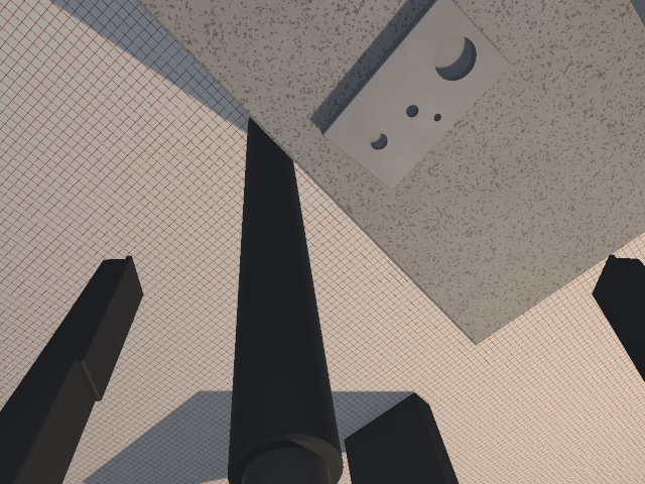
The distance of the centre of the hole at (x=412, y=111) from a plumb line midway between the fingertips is 2.3 inches.
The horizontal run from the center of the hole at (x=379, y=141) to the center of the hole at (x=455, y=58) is 2.2 inches.
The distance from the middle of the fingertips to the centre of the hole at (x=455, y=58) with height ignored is 3.0 inches.
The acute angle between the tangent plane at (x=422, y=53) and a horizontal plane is 0 deg.
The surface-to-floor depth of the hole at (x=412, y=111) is 0.2 inches.
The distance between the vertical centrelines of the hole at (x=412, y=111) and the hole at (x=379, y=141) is 0.9 inches.
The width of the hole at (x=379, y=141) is 0.4 inches.
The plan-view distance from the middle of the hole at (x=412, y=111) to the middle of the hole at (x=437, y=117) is 0.6 inches.
